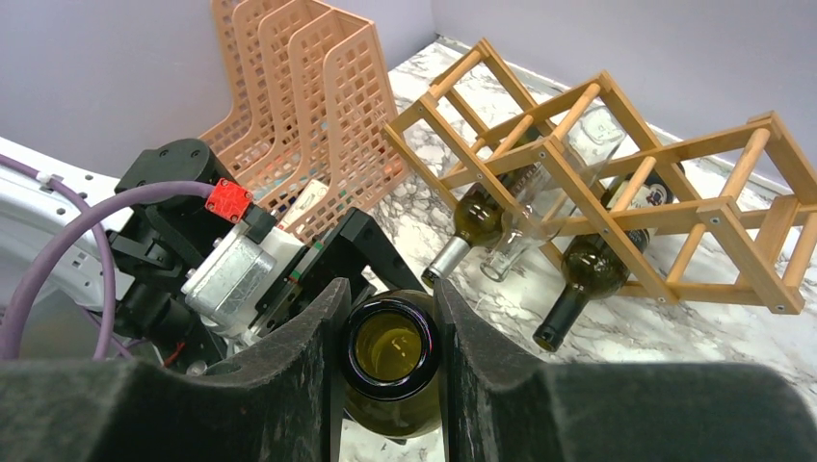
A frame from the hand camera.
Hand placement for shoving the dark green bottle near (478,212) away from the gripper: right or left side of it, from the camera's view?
left

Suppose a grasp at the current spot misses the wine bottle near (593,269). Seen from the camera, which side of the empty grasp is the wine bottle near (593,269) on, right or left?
right

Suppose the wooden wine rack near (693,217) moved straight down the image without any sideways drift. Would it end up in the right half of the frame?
yes

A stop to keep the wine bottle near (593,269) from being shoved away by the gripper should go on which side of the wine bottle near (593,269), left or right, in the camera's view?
right

